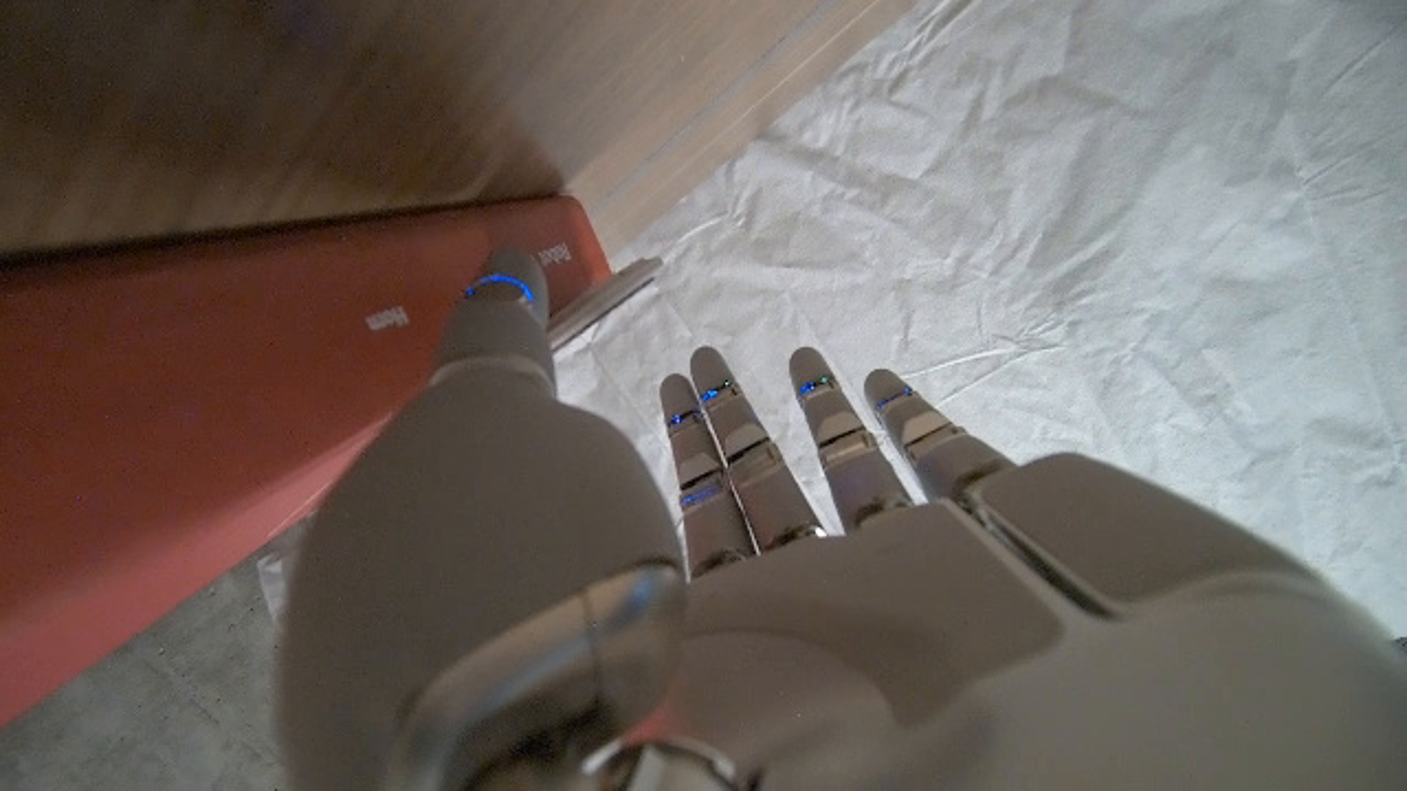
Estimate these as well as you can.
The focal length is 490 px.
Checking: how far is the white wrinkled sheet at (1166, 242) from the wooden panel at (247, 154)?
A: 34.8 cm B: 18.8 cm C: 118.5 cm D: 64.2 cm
D: 64.2 cm
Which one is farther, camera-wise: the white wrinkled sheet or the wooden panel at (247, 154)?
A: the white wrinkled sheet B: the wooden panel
A: the white wrinkled sheet
